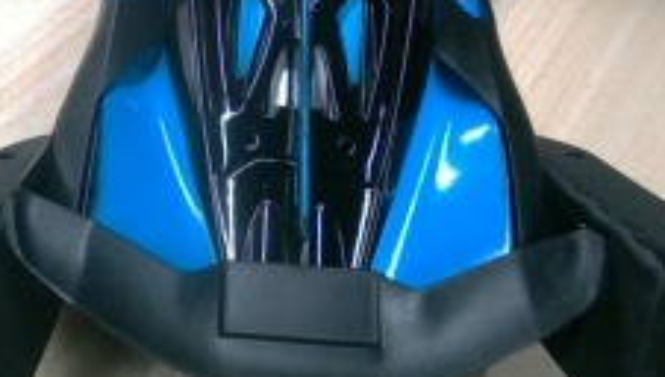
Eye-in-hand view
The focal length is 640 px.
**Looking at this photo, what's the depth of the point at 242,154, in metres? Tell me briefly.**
Relative to the camera, the point at 242,154 sits at a depth of 0.076m.

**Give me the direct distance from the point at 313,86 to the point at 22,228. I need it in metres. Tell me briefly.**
The point at 313,86 and the point at 22,228 sit about 0.038m from each other.

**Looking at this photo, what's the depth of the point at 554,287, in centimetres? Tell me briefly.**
The point at 554,287 has a depth from the camera of 7.2cm.

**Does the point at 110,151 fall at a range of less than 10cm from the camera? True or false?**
True

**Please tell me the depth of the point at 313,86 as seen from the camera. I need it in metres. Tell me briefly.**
The point at 313,86 is at a depth of 0.079m.

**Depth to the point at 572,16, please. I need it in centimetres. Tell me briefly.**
In this image, the depth of the point at 572,16 is roughly 14.2cm.

